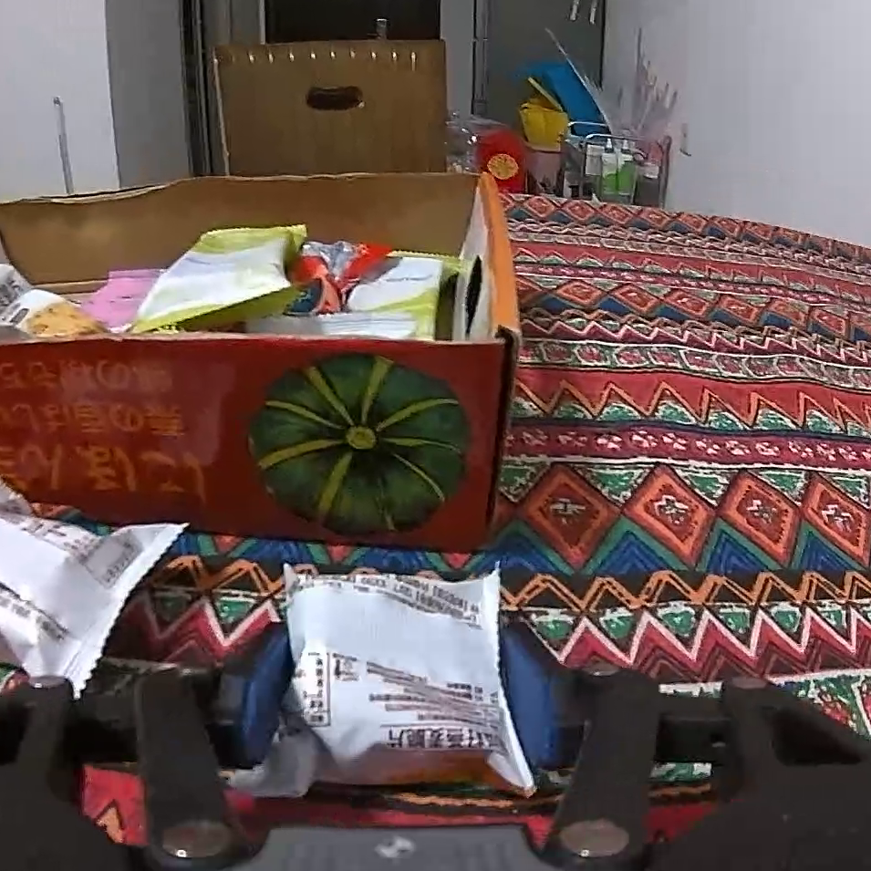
If y increases upward from the bottom of the image, is the y of the white snack packet at (398,679) minus the y of the green pumpkin positive or negative?

negative

If a ripple spread out evenly in all directions from the camera, which object would it pass first, the white snack packet at (398,679) or the green pumpkin?

the white snack packet

Were the two exactly the same model, which would appear tinier in this gripper's view, the green pumpkin or the white snack packet at (398,679)?

the green pumpkin

